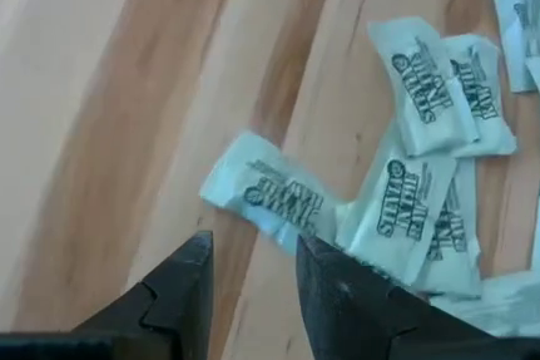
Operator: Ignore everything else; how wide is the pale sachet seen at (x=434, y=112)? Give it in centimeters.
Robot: 2.9 centimeters.
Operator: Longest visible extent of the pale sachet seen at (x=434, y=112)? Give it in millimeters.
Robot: 64 millimeters.
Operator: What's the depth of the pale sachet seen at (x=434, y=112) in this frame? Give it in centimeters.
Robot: 17.7 centimeters.
